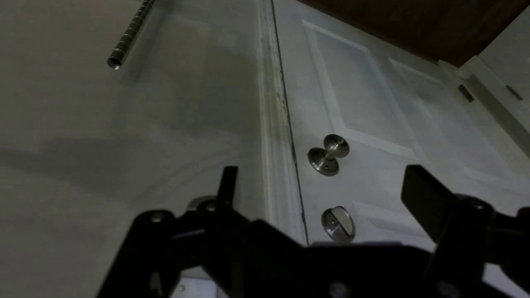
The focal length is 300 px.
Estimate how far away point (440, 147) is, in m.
0.90
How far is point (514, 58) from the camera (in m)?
1.31
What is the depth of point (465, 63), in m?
1.54
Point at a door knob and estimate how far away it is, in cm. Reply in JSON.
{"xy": [323, 156], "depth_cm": 59.8}
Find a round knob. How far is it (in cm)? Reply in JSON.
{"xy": [336, 144], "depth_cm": 57.0}
